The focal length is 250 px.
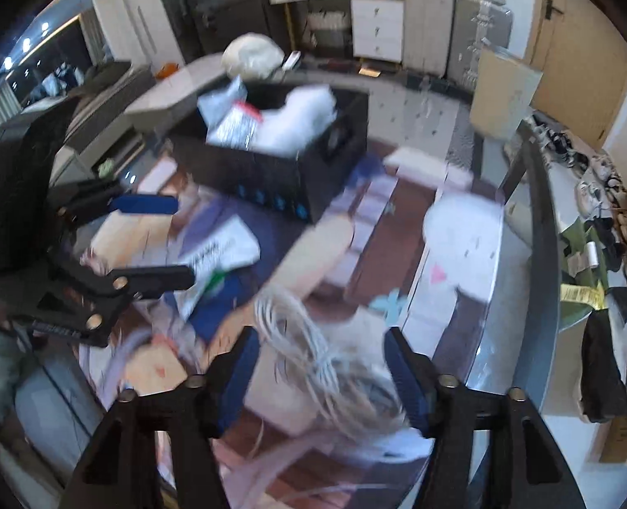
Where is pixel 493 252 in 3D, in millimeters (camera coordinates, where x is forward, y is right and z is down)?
(173, 149, -4)

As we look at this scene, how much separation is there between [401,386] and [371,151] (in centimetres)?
22.7

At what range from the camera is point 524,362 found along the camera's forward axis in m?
0.13

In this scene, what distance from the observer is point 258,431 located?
0.13 metres

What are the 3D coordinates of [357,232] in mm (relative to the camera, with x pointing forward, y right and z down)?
(196, 34, -18)

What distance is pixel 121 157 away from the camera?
4.056ft

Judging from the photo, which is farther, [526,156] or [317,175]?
[526,156]

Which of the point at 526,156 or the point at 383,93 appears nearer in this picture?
the point at 526,156

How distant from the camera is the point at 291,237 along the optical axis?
20.1cm

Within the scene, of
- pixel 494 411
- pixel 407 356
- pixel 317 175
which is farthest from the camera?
pixel 317 175

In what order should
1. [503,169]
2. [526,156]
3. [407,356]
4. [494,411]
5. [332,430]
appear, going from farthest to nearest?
1. [503,169]
2. [526,156]
3. [332,430]
4. [407,356]
5. [494,411]

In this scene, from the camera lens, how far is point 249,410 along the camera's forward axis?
13.9 centimetres

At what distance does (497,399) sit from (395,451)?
0.297 ft

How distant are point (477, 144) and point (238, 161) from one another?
1124 mm

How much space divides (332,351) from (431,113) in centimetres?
126.2

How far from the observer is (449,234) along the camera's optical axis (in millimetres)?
186

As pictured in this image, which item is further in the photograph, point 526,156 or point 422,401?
point 526,156

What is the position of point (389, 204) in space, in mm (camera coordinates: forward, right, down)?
(207, 64, -43)

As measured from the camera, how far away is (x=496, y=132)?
0.771 feet

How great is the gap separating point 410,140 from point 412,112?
266 mm

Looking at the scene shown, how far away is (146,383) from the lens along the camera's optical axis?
0.15 meters

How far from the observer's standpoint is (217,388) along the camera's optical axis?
0.07 metres

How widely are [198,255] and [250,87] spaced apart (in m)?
0.19
